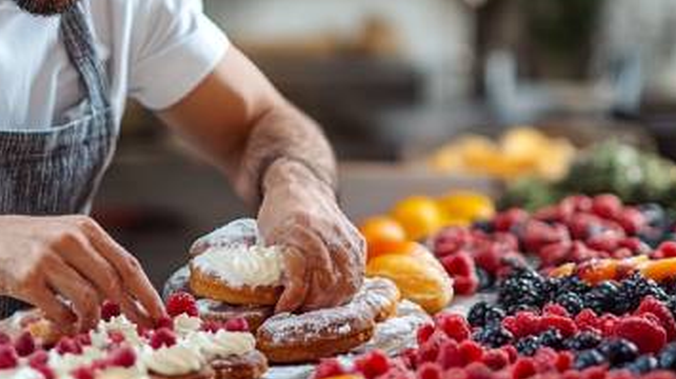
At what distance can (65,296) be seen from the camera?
266cm

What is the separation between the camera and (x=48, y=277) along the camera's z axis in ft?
8.61

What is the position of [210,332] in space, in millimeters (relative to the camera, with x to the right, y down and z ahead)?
(-196, 219, 2772)

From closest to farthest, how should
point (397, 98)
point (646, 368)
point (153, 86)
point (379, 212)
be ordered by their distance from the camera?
point (646, 368) → point (153, 86) → point (379, 212) → point (397, 98)

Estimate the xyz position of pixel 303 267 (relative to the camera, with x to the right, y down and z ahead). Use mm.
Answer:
(-58, 132, 3046)

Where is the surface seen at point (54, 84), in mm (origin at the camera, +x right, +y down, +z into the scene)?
(-566, -209, 3579)

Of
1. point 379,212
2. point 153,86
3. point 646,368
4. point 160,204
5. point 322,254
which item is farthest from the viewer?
point 160,204

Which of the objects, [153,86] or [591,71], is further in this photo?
[591,71]

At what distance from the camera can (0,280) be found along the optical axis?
2.65 meters

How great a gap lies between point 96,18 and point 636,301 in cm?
131

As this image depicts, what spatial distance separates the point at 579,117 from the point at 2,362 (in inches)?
247

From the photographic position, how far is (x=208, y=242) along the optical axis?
3.27 m

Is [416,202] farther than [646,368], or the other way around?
[416,202]

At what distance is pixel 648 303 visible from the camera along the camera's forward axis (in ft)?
9.63

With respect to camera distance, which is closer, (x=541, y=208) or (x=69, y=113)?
(x=69, y=113)

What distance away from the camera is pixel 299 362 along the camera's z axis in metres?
2.87

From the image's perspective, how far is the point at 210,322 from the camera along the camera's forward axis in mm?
2893

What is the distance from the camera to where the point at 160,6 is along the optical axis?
3.83 meters

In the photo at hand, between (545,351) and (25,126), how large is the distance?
1338mm

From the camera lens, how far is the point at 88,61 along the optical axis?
362 centimetres

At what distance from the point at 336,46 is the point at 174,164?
1492 millimetres

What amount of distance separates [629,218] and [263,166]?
809mm

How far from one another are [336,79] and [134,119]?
121 cm
